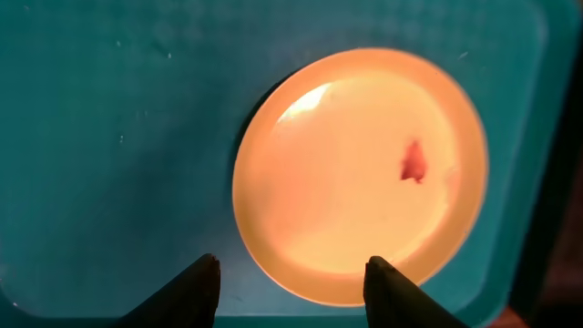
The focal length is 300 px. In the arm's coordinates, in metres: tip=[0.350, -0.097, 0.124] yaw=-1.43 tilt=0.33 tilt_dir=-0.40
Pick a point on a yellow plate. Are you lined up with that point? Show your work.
Yellow plate: at (359, 178)
Going straight down, the gripper lands at: (262, 181)
Error right in the picture ≈ 0.076 m
Error up in the picture ≈ 0.000 m
Picture right, in the arm's axes = (cos(yaw), sin(yaw)) = (cos(-1.43), sin(-1.43)) = (0.140, -0.990)
Picture up, in the arm's axes = (-sin(yaw), cos(yaw)) = (0.990, 0.140)
Move = error right * picture right + error up * picture up = 0.076 * (0.140, -0.990) + 0.000 * (0.990, 0.140) = (0.011, -0.075) m
Target = tip + move = (0.350, -0.097) + (0.011, -0.075) = (0.361, -0.172) m
Distance to move = sqrt(0.011^2 + (-0.075)^2) = 0.076 m
Lined up (within 0.02 m)? 0.076 >= 0.02, so no
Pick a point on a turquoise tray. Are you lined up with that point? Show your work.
Turquoise tray: at (138, 77)
Going straight down, the gripper lands at: (262, 181)
Error right in the picture ≈ -0.080 m
Error up in the picture ≈ 0.072 m
Picture right, in the arm's axes = (cos(yaw), sin(yaw)) = (cos(-1.43), sin(-1.43)) = (0.140, -0.990)
Picture up, in the arm's axes = (-sin(yaw), cos(yaw)) = (0.990, 0.140)
Move = error right * picture right + error up * picture up = -0.080 * (0.140, -0.990) + 0.072 * (0.990, 0.140) = (0.060, 0.089) m
Target = tip + move = (0.350, -0.097) + (0.060, 0.089) = (0.410, -0.008) m
Distance to move = sqrt(0.060^2 + 0.089^2) = 0.107 m
Lined up (within 0.02 m)? 0.107 >= 0.02, so no
